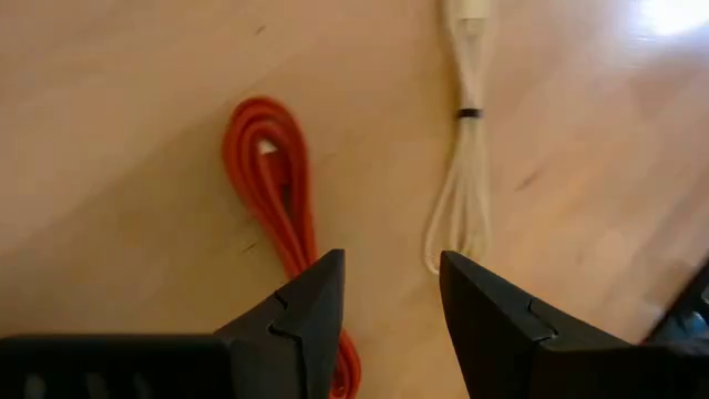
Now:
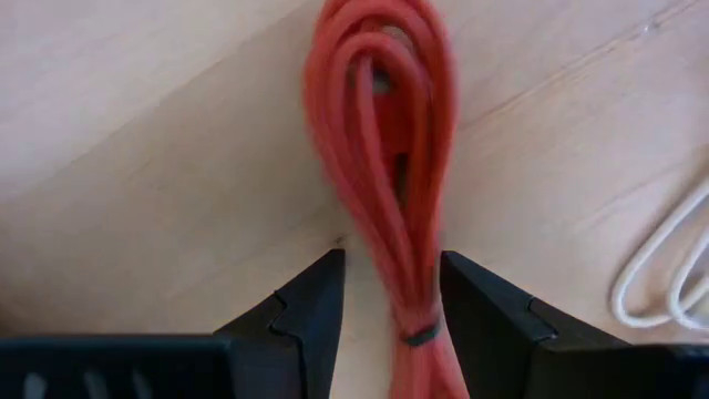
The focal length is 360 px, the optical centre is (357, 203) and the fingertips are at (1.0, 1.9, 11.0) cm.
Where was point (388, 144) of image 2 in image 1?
[273, 180]
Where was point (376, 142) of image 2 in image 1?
[265, 178]
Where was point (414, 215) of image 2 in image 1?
[297, 218]
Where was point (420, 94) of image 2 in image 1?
[287, 150]
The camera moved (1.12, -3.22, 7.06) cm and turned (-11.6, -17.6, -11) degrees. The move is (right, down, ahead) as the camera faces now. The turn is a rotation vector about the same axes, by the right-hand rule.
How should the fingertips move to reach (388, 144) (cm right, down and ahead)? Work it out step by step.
Same point in image 1: (273, 180)
Lens distortion: small
Corrected for the turn = (273, 180) rotated by (11.6, 17.6, 11) degrees = (397, 101)
Parallax in y = 101 - 144 = -43 px
Pixels from centre = 101 - 203 = -102 px
Depth = (focal length × move down - pixels from centre × move ahead) / parallax = (360 × (-3.22) - (-102) × 7.06) / (-43) = (-1159.2 - (-720.12)) / (-43) = -439.08 / (-43) = 10.2 cm
Right of the camera = (x - centre x) × depth / focal length = (388 - 357) × 10.2 / 360 = 0.9 cm
Down from the camera = (y - centre y) × depth / focal length = (144 - 203) × 10.2 / 360 = -1.7 cm
Offset = (right, down, depth) - fingertips = (0.9, -1.7, 10.2) - (1.0, 1.9, 11.0) = (-0.1, -3.6, -0.8) cm
Between the fingers? no
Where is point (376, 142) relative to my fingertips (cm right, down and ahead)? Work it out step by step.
Same point in image 1: (265, 178)
Lens distortion: small
Corrected for the turn = (265, 178) rotated by (11.6, 17.6, 11) degrees = (390, 97)
Parallax in y = 97 - 142 = -45 px
Pixels from centre = 97 - 203 = -106 px
Depth = (focal length × move down - pixels from centre × move ahead) / parallax = (360 × (-3.22) - (-106) × 7.06) / (-45) = (-1159.2 - (-748.36)) / (-45) = -410.84 / (-45) = 9.1 cm
Right of the camera = (x - centre x) × depth / focal length = (376 - 357) × 9.1 / 360 = 0.5 cm
Down from the camera = (y - centre y) × depth / focal length = (142 - 203) × 9.1 / 360 = -1.5 cm
Offset = (right, down, depth) - fingertips = (0.5, -1.5, 9.1) - (1.0, 1.9, 11.0) = (-0.5, -3.4, -1.9) cm
Between the fingers? no
